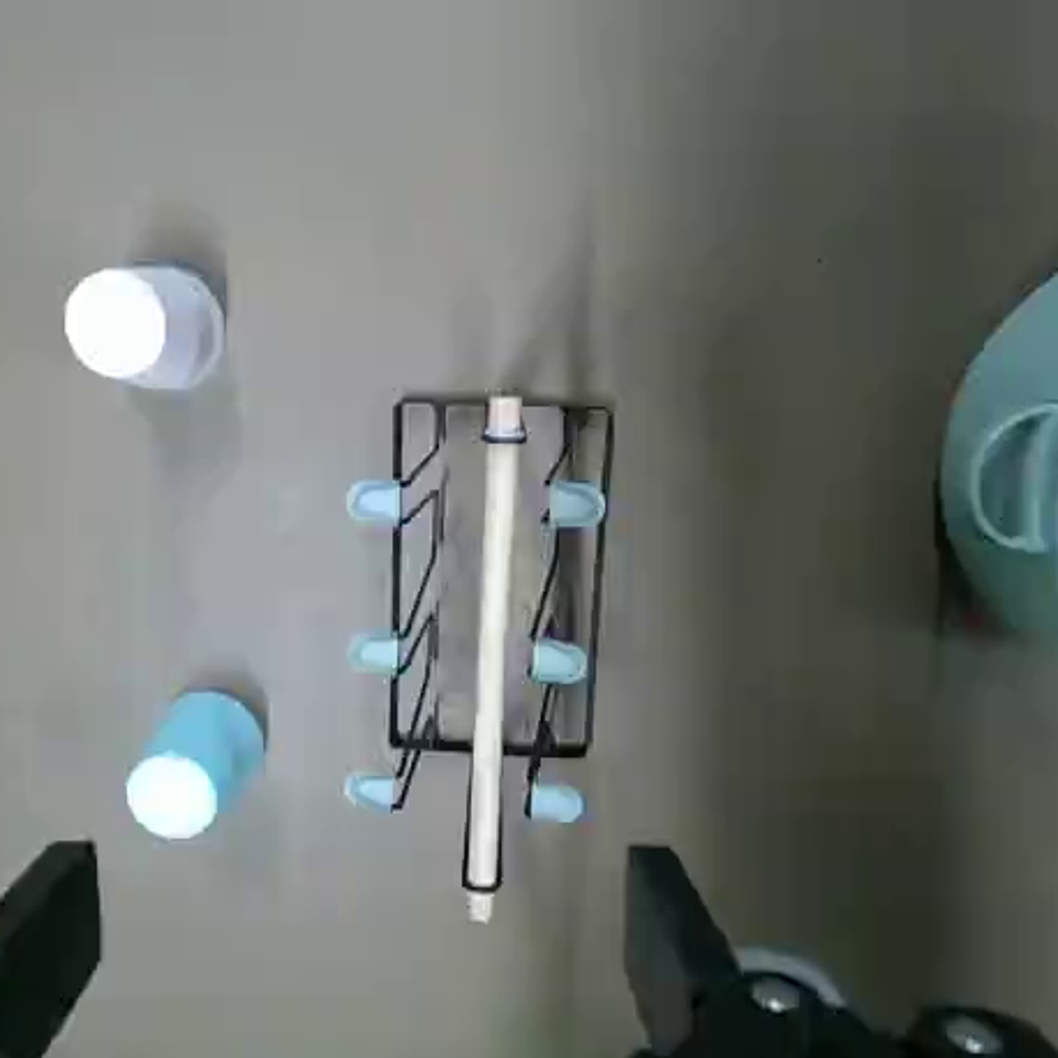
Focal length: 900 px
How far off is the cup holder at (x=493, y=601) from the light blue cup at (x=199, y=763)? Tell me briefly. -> Around 23.1 centimeters, point to point.
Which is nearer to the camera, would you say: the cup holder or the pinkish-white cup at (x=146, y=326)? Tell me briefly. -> I'd say the cup holder.
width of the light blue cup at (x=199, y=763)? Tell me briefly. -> 6.2 centimeters wide.
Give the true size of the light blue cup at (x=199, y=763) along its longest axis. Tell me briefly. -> 10.1 centimeters or so.
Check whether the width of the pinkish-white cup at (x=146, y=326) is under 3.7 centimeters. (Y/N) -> N
